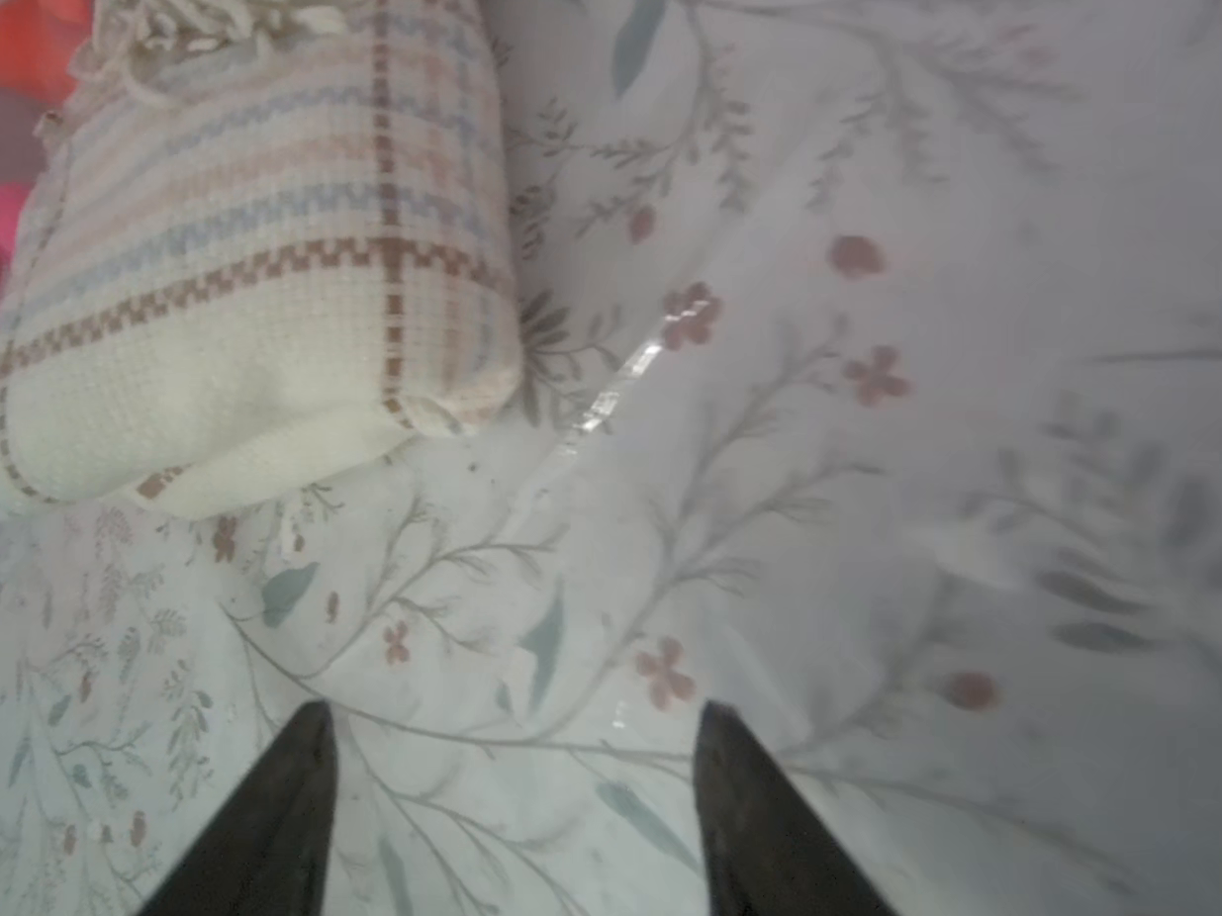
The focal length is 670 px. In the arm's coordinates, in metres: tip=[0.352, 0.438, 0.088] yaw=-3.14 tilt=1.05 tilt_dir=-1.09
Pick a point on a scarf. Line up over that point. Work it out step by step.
Scarf: at (251, 249)
Where the gripper would land: (707, 730)
Offset right in the picture ≈ -0.070 m
Offset up in the picture ≈ 0.098 m
Picture right, in the arm's axes = (cos(yaw), sin(yaw)) = (cos(-3.14), sin(-3.14)) = (-1.000, -0.002)
Picture up, in the arm's axes = (-sin(yaw), cos(yaw)) = (0.002, -1.000)
Move = offset right × picture right + offset up × picture up = -0.070 × (-1.000, -0.002) + 0.098 × (0.002, -1.000) = (0.070, -0.098) m
Goal = tip + move = (0.352, 0.438) + (0.070, -0.098) = (0.422, 0.340) m
Length of the move = √(0.070² + (-0.098)²) = 0.120 m
Already lined up (within 0.02 m)? 0.120 ≥ 0.02, so no
